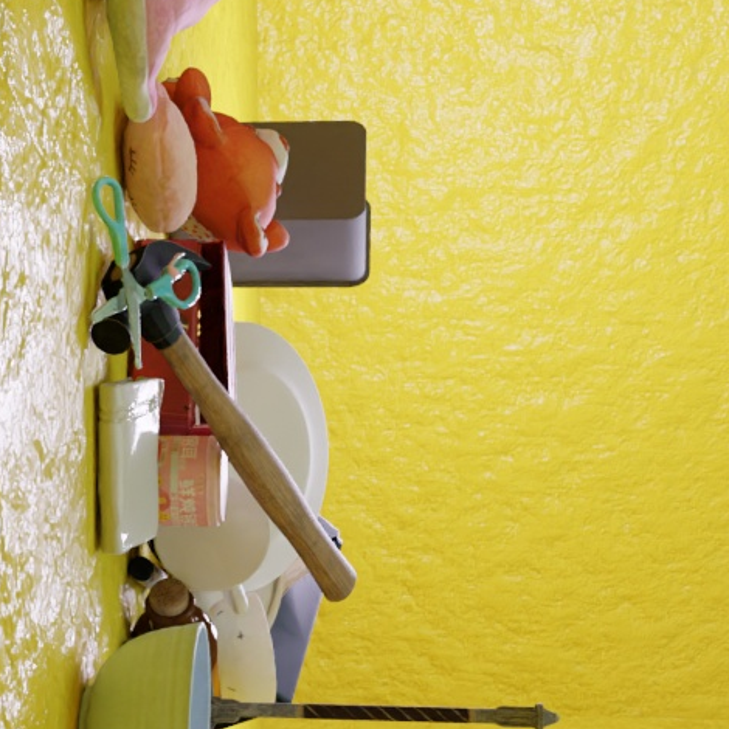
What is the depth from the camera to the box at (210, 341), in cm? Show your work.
Opposite edges: (186, 238), (186, 436)
True size parallel to the image plane: about 15.8 cm
Apparent size = 436 - 238 = 198 px
Focal length: about 1420 px
Depth = focal length * true size / apparent size = 1420 * 15.8 / 198 = 113.3 cm
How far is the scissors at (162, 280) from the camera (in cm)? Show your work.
Opposite edges: (116, 179), (115, 355)
True size parallel to the image plane: about 11.1 cm
Apparent size = sqrt((116 - 115)^2 + (355 - 179)^2) = 176 px
Depth = focal length * true size / apparent size = 1420 * 11.1 / 176 = 89.6 cm
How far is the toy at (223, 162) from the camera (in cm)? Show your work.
Opposite edges: (200, 70), (244, 253)
True size parallel to the image plane: about 14.9 cm
Apparent size = sqrt((244 - 200)^2 + (253 - 70)^2) = 188 px
Depth = focal length * true size / apparent size = 1420 * 14.9 / 188 = 112.5 cm
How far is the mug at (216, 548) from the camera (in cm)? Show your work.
Opposite edges: (231, 468), (207, 607)
True size parallel to the image plane: about 11.3 cm
Apparent size = sqrt((231 - 207)^2 + (607 - 468)^2) = 141 px
Depth = focal length * true size / apparent size = 1420 * 11.3 / 141 = 113.8 cm
